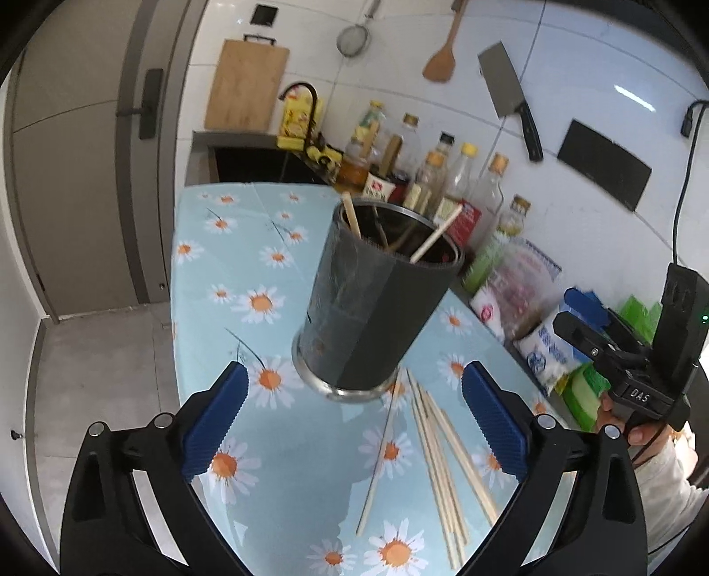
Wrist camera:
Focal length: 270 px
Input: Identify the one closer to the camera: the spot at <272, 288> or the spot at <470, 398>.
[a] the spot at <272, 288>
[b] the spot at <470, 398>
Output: [b]
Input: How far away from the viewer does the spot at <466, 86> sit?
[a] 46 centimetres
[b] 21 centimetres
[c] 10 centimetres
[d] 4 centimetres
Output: [a]
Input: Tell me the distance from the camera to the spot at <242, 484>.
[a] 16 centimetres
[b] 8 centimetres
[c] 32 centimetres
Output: [a]
